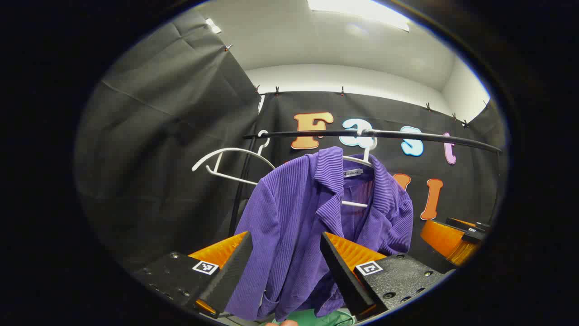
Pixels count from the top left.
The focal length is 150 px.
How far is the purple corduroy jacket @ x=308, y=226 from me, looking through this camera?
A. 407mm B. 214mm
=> B. 214mm
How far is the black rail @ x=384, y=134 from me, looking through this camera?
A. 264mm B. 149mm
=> A. 264mm
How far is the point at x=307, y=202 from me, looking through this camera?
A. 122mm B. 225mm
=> B. 225mm
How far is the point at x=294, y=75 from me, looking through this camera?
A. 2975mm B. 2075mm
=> B. 2075mm
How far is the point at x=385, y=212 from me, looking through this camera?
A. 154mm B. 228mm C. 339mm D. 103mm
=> B. 228mm
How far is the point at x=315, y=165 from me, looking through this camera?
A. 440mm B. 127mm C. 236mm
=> C. 236mm
